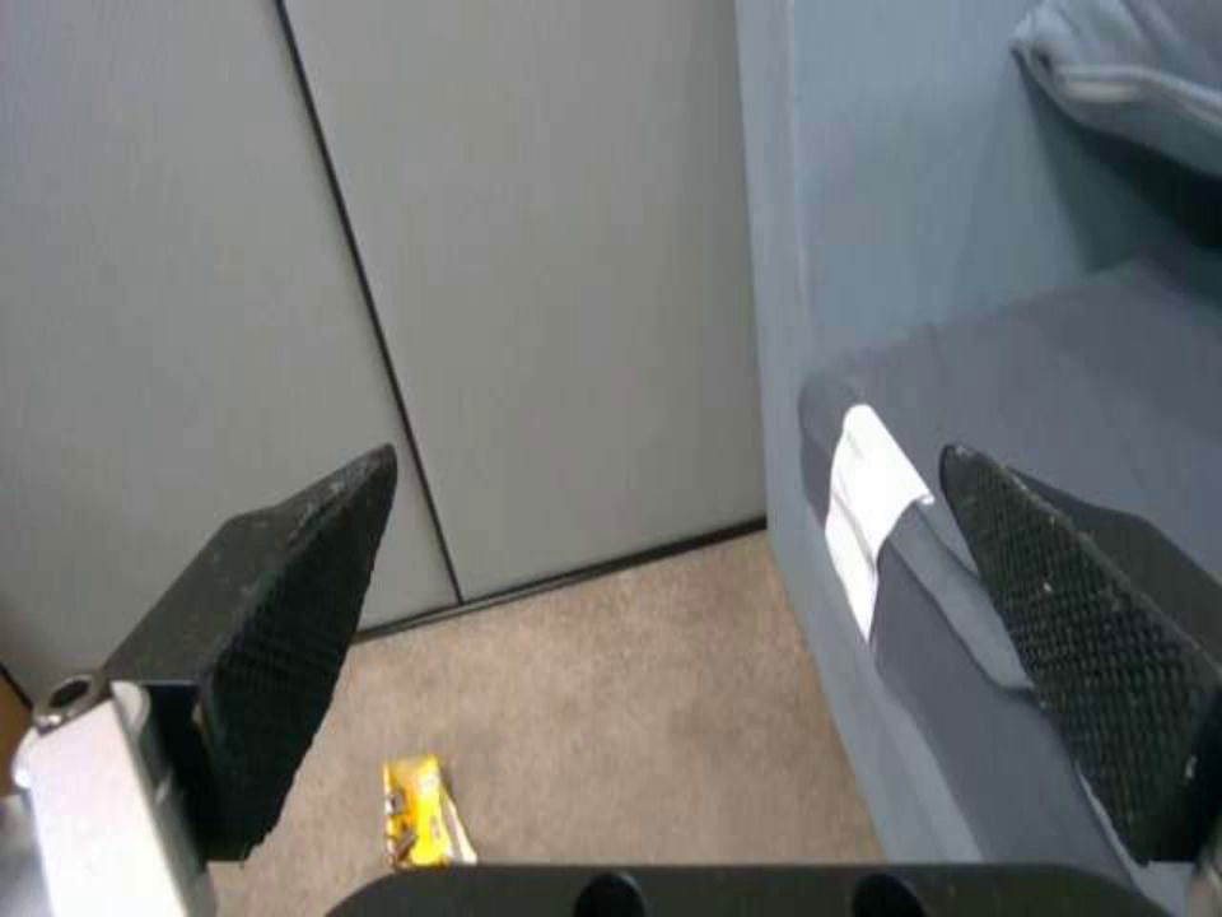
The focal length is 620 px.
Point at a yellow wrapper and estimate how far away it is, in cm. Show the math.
Pixel: (425, 828)
Opposite edges: (384, 815), (456, 808)
Size in pixels = √((456 − 384)² + (815 − 808)²) = 72 px
Real size ≈ 7.0 cm
Distance = focal length × real size ÷ size in pixels = 620 × 7.0 ÷ 72 = 60.3 cm
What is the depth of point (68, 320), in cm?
62.3
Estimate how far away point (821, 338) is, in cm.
51.5
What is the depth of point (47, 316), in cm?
62.0
